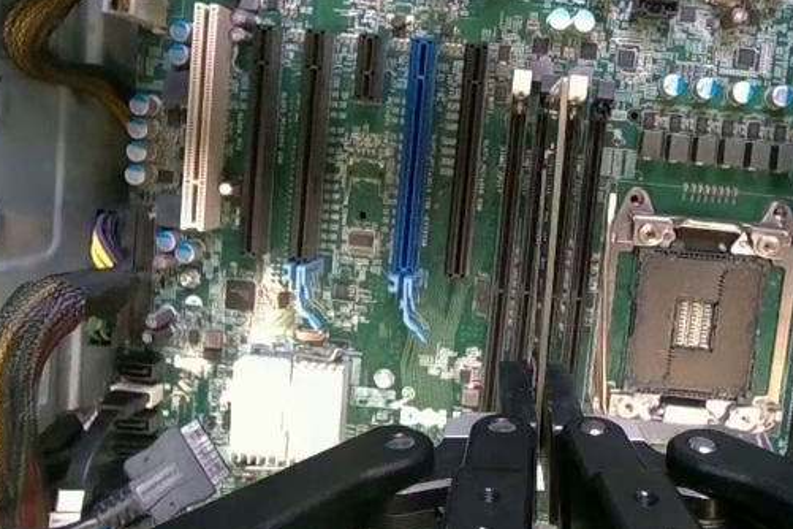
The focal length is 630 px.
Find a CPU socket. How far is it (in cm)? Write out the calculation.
Pixel: (697, 315)
Endpoints: (688, 402), (705, 219)
Apparent size = √((705 − 688)² + (402 − 219)²) = 184 px
True size ≈ 7.3 cm
Distance from the camera = focal length × true size / apparent size = 630 × 7.3 / 184 = 25.0 cm
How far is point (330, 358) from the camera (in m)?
0.246
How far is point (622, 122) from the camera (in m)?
0.242
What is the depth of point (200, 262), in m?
0.250
